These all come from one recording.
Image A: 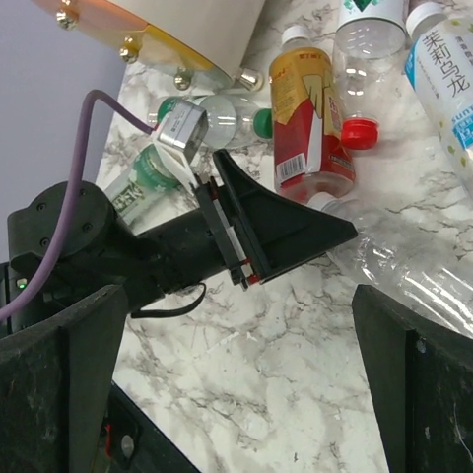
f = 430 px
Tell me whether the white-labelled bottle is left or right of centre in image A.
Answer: Right.
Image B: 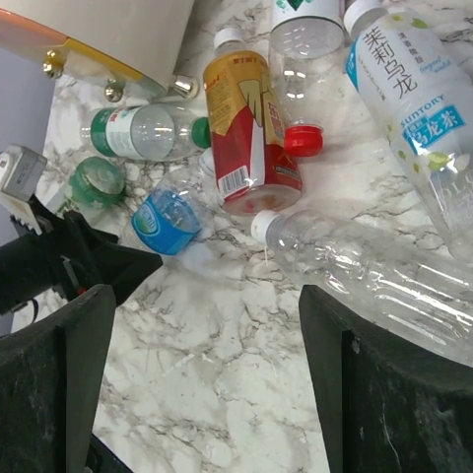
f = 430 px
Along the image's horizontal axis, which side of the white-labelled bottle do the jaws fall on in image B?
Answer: Right.
